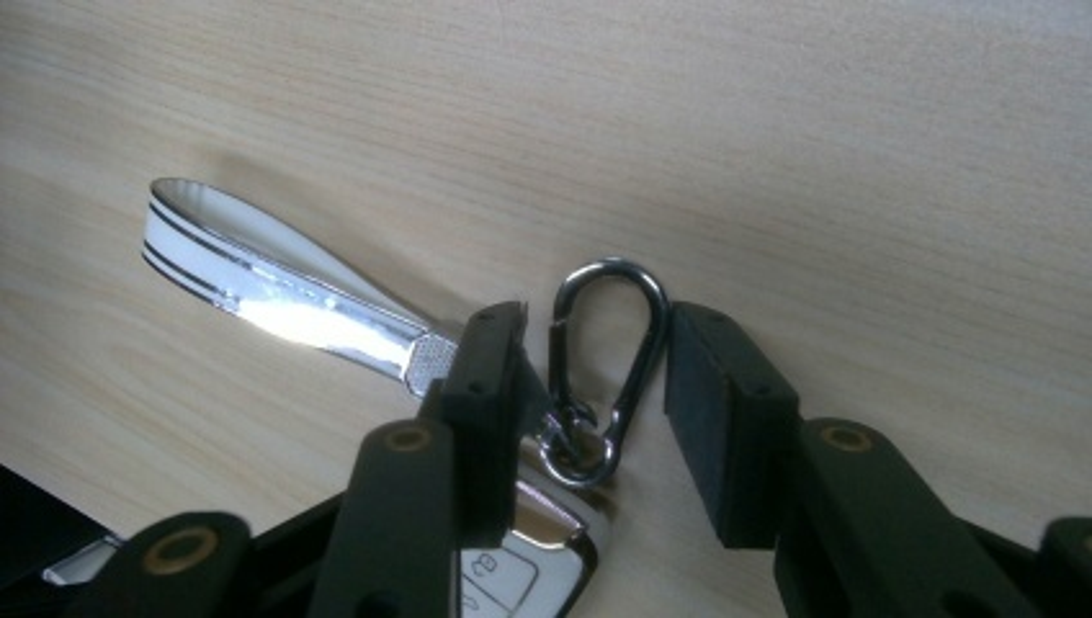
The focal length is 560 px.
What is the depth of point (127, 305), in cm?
16.3
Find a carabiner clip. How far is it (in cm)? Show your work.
Pixel: (578, 451)
Edges: (586, 487), (619, 257)
Apparent span = √((619 - 586)² + (487 - 257)²) = 232 px
True span ≈ 4.6 cm
Depth = focal length × true span / apparent span = 560 × 4.6 / 232 = 11.1 cm
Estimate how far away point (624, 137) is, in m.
0.10
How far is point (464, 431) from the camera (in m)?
0.07
